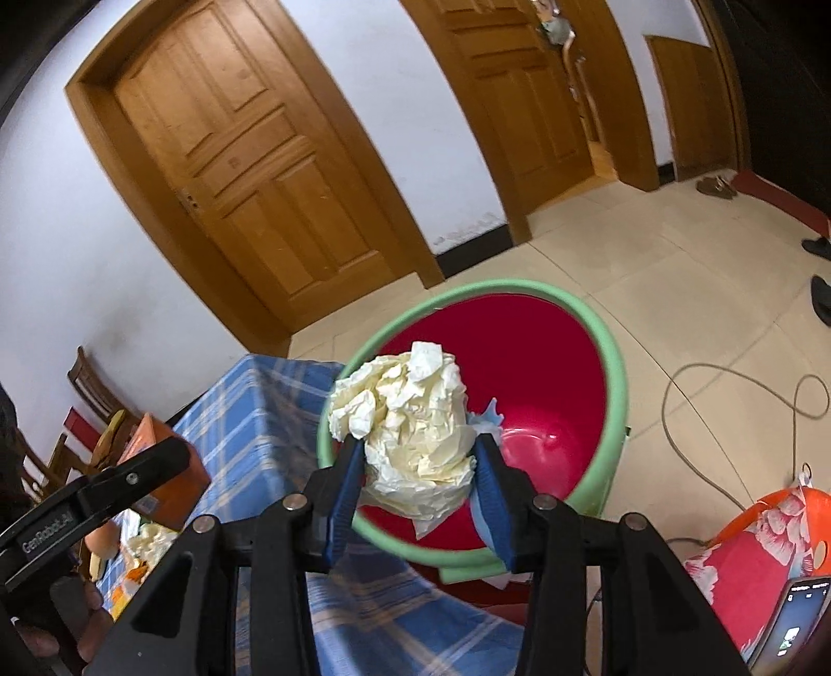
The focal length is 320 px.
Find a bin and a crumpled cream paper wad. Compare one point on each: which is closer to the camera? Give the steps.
Bin: at (612, 375), depth ≈ 17.1 cm
Crumpled cream paper wad: at (410, 417), depth ≈ 11.4 cm
Comparison: 11.4 < 17.1
Closer: crumpled cream paper wad
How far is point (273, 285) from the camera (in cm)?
146.0
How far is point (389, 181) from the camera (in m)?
1.03
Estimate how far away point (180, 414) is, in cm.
157.2
